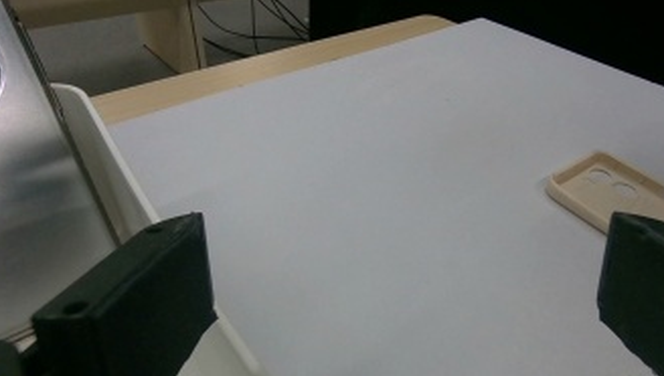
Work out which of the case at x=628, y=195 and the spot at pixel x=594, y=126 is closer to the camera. The case at x=628, y=195
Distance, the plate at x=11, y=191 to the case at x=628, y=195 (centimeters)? 40.3 centimetres
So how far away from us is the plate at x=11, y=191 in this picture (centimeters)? 21.4 centimetres
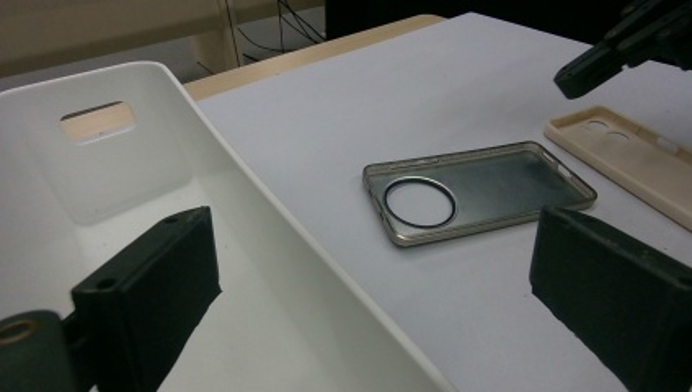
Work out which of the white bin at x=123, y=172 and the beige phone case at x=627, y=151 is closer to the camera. The white bin
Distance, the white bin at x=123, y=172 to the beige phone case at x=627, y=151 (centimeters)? 42.3 centimetres
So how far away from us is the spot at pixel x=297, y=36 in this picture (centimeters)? 198.4 centimetres
